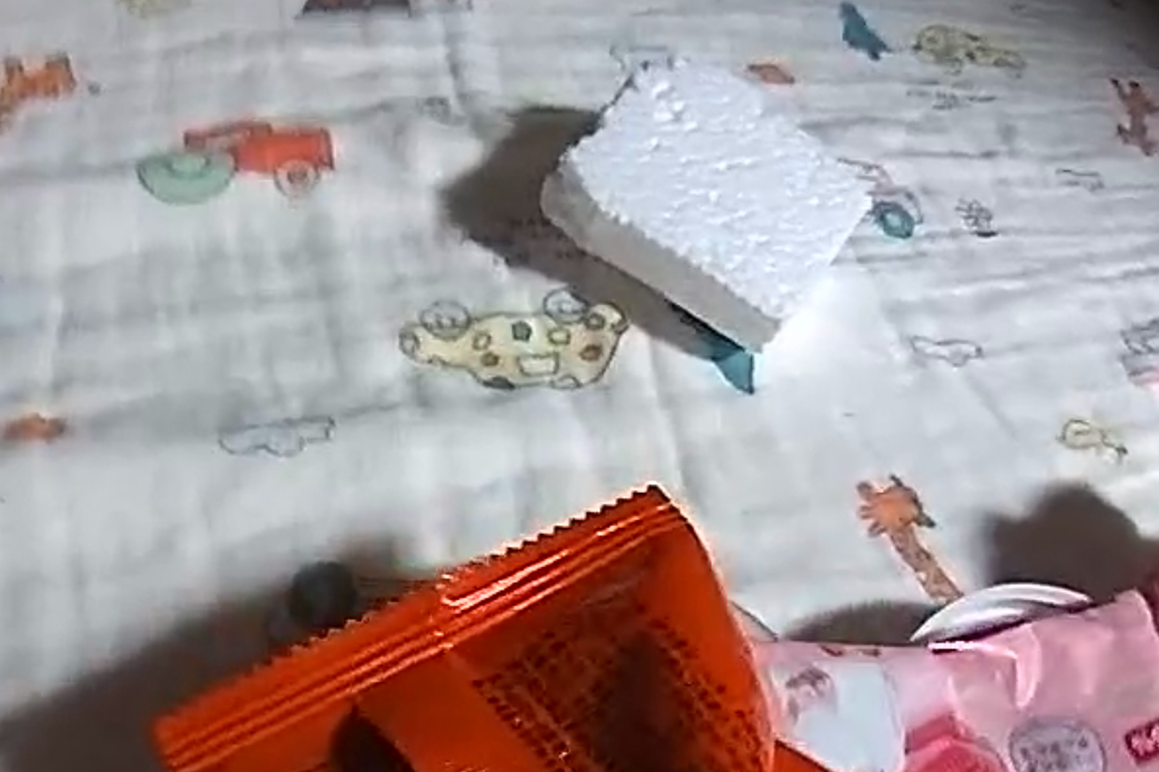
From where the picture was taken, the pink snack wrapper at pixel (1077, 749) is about 20.0 cm away.
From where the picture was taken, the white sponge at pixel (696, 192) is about 25.2 cm away.
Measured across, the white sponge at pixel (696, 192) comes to 5.9 cm.
